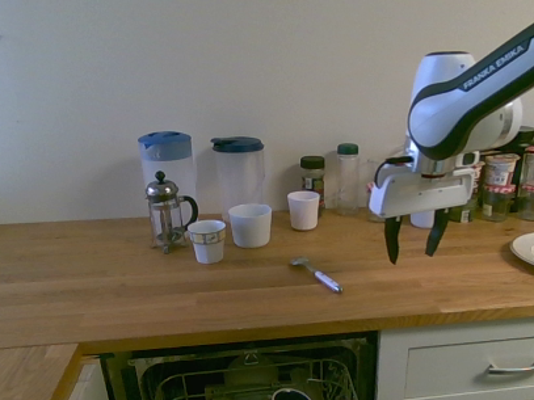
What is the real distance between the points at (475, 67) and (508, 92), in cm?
5.4
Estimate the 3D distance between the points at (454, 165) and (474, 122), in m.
0.19
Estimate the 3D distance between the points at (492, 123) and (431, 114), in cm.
9.4
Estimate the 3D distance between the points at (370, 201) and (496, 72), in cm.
29.8
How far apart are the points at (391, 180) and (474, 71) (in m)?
0.23
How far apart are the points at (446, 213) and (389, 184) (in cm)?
15.8
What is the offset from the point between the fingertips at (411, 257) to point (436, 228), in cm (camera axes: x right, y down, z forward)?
4.2, -5.2, -1.5
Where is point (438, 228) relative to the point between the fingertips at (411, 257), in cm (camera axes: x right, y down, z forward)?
4.7, -5.2, -1.5
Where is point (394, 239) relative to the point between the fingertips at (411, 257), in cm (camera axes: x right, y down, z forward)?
-3.9, -3.0, -5.6
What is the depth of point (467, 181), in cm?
91.4
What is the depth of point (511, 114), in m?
0.73
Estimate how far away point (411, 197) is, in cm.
87.2
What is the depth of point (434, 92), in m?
0.69
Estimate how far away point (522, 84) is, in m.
0.61
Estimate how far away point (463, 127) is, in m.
0.67
